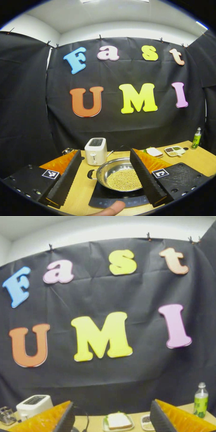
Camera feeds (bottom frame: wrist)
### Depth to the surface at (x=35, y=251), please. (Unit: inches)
49.0 in

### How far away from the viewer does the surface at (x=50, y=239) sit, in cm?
129.6 cm

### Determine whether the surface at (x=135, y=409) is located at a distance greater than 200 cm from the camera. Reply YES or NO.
NO

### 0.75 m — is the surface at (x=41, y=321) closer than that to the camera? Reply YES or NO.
NO

